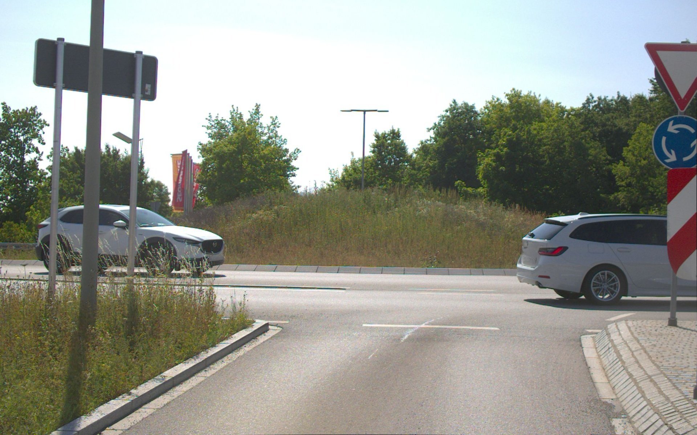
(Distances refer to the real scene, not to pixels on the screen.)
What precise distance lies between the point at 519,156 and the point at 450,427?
72111 mm

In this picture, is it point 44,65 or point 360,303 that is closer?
point 44,65

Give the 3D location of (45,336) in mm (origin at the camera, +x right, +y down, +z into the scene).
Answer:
(-2674, 1089, 11051)

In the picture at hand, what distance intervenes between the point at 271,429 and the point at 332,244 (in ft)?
91.8

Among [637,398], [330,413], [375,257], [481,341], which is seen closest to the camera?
[330,413]

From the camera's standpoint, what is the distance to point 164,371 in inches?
389

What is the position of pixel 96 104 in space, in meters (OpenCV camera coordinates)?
(-2.44, -1.06, 12.18)

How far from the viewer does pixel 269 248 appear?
123 feet

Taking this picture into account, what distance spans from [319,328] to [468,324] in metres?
2.07

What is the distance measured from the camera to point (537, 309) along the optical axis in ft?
59.5

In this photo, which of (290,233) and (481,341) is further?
(290,233)

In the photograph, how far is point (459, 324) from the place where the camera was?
15.2 metres

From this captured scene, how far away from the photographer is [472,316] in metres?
16.5

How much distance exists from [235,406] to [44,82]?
18.0 feet

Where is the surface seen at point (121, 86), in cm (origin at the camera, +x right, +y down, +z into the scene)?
(-248, -139, 1373)

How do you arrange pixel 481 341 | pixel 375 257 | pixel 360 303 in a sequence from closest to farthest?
1. pixel 481 341
2. pixel 360 303
3. pixel 375 257

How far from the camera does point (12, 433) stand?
6.79 metres

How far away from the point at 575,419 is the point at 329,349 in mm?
4177

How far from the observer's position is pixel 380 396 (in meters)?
9.59

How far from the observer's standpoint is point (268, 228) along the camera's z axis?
129 feet

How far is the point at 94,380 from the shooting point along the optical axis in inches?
351

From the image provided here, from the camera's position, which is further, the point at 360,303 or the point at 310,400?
the point at 360,303

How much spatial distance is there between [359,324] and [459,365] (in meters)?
3.61
